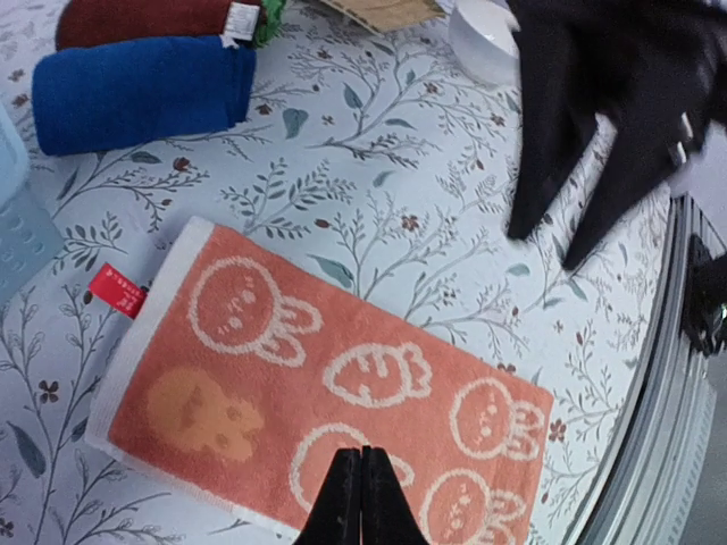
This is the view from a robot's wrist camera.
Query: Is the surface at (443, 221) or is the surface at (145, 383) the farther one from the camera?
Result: the surface at (443, 221)
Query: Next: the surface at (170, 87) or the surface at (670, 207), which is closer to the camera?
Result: the surface at (170, 87)
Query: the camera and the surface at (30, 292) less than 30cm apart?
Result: yes
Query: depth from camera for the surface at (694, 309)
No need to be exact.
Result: 34cm
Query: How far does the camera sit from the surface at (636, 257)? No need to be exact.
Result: 35cm
